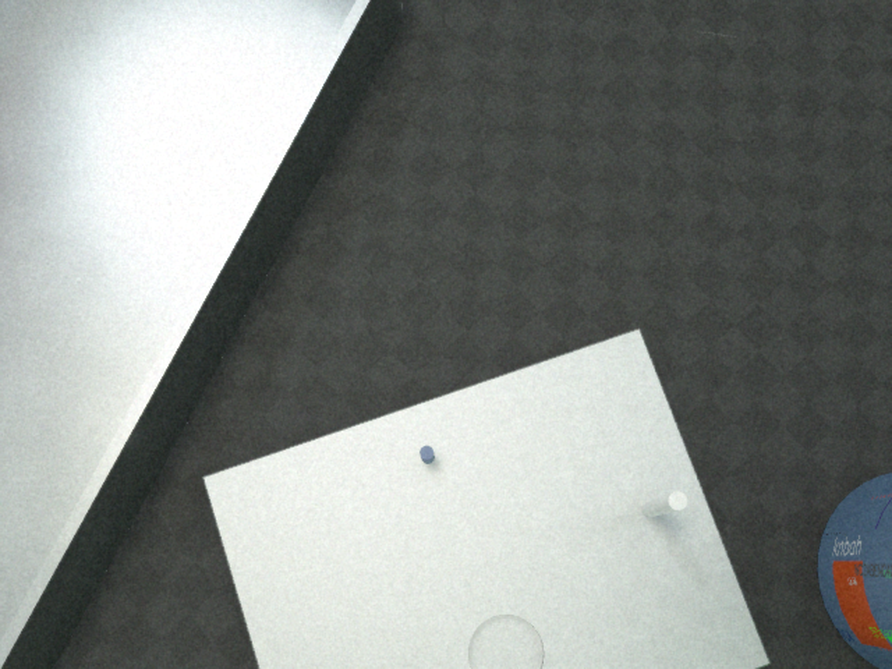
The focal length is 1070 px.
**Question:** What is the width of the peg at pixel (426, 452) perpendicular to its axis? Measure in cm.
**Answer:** 0.4

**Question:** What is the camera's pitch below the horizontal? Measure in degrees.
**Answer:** 78

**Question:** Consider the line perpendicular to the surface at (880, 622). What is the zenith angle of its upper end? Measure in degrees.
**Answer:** 90

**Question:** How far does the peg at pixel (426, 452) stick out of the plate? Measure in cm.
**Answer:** 1.5

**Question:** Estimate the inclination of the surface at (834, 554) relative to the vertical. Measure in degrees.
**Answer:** 0

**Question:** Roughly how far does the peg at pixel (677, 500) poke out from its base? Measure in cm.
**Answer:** 4.5

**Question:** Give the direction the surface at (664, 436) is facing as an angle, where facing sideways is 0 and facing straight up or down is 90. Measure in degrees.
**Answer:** 90

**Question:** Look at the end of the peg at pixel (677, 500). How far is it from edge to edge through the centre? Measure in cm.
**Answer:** 0.5

